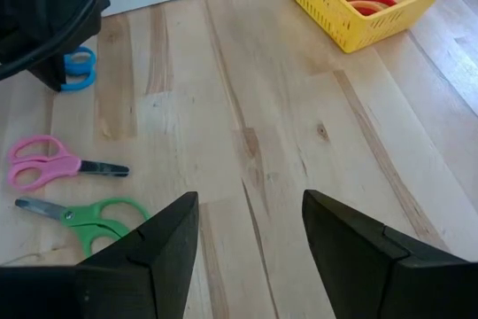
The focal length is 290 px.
To be level with the blue scissors at (76, 69), the gripper must still advance 233 mm.
The hand-frame displacement from the fingertips to the yellow basket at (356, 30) is 113 mm right, 73 mm up and 210 mm forward.
To grasp the green scissors at (78, 217), the jaws have to slide left.
